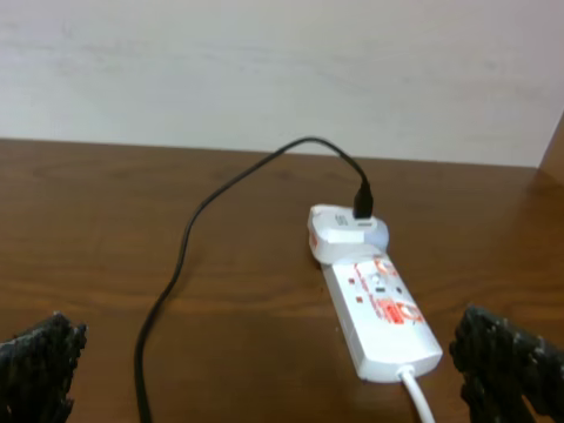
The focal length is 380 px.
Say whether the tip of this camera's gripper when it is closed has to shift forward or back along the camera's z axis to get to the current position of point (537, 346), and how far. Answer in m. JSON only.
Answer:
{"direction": "back", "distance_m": 0.020}

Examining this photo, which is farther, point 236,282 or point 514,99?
point 514,99

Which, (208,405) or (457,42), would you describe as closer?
(208,405)

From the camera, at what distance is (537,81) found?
610 mm

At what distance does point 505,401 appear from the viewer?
8.5 cm

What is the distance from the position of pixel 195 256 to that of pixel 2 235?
20.1cm

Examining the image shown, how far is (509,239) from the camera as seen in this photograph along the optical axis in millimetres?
482

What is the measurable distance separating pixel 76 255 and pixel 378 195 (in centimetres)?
38.6

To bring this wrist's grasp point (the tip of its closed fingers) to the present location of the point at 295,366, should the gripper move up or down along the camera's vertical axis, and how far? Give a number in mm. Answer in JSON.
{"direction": "down", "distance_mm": 82}

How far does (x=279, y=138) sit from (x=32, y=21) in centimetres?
37.9

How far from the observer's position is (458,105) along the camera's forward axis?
2.019ft

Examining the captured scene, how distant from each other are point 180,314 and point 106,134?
1.249 feet

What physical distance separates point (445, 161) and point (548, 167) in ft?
0.55

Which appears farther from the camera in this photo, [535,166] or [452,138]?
[535,166]

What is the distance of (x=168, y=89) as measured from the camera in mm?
551

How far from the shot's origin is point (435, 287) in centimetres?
38.6

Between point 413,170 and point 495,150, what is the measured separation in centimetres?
16.0

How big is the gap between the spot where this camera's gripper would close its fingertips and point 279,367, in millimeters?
207

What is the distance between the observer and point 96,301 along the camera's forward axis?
1.035 ft

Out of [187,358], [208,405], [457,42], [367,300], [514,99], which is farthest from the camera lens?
[514,99]

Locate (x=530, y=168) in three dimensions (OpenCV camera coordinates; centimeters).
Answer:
(42.9, -7.4, 68.6)

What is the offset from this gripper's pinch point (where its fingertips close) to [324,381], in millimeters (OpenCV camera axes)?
(38, 89, 185)

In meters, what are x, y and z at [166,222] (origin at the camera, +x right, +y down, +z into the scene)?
(-0.132, 0.013, 0.427)

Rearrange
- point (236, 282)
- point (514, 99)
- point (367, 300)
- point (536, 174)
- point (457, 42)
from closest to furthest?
point (367, 300)
point (236, 282)
point (457, 42)
point (514, 99)
point (536, 174)

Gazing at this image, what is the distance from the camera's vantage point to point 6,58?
0.50m

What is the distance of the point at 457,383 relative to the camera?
293mm

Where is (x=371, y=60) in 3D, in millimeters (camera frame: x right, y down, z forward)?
(130, -221, 565)
